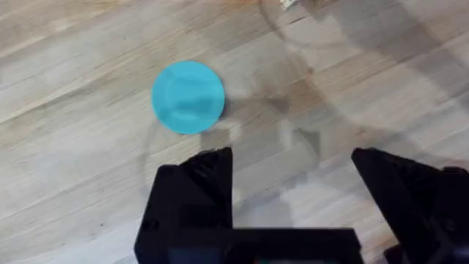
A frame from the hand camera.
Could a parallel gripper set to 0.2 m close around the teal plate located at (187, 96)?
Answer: yes
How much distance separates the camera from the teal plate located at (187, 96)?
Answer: The photo places the teal plate located at (187, 96) at a depth of 0.423 m.
